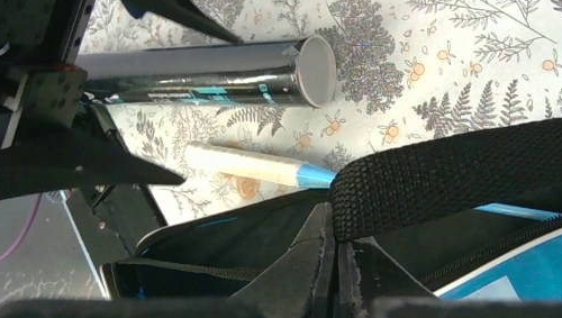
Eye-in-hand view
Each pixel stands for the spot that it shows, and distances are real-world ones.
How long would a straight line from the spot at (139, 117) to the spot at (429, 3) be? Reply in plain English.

roughly 38.7 cm

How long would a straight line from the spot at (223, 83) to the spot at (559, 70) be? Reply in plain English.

roughly 29.4 cm

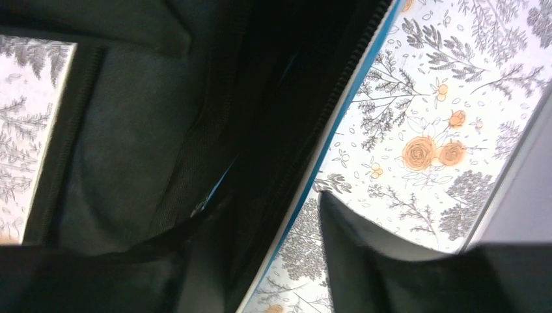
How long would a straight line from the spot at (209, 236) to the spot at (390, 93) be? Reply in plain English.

roughly 26.2 cm

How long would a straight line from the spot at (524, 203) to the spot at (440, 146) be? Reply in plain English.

roughly 17.4 cm

